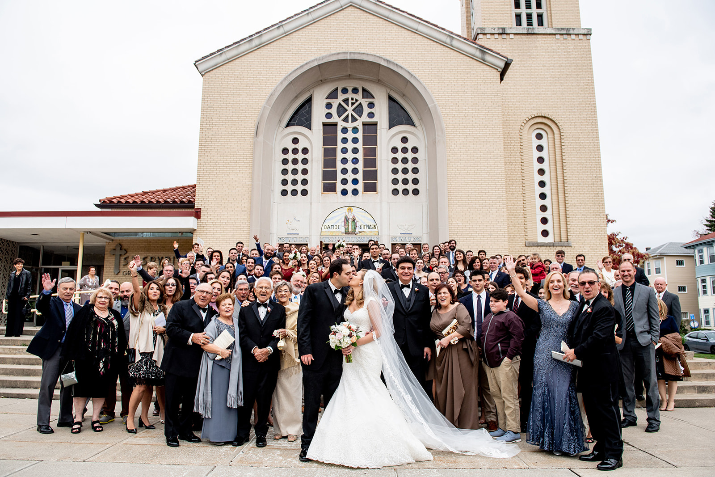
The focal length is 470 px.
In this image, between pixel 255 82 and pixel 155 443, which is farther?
pixel 255 82

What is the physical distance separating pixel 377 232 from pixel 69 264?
11199 mm

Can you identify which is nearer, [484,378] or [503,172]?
[484,378]

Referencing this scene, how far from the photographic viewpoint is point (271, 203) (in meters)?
15.8

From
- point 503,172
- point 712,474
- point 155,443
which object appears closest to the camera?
point 712,474

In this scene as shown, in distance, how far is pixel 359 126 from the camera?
16.3 meters

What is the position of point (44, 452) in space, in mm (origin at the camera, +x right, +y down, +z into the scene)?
(-3536, 2409, 5297)

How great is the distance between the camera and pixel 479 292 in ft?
22.9

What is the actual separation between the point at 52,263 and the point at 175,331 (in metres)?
14.3

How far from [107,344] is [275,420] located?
2.55 meters

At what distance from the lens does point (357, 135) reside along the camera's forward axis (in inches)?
639

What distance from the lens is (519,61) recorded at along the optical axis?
17.3 meters

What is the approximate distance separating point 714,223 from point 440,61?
148 feet

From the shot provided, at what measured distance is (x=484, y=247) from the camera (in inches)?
565

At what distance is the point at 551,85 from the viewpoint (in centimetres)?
1705

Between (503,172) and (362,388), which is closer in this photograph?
(362,388)

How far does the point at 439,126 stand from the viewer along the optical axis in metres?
15.1

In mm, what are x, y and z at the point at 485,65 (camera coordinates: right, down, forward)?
(4206, -5717, 15484)

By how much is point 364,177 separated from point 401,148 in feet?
5.39

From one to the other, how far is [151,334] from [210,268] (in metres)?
2.91

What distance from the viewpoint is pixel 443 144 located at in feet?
49.1

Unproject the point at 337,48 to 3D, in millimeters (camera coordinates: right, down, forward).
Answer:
(-666, -6348, 15734)

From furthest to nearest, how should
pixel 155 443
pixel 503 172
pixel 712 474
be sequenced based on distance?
1. pixel 503 172
2. pixel 155 443
3. pixel 712 474
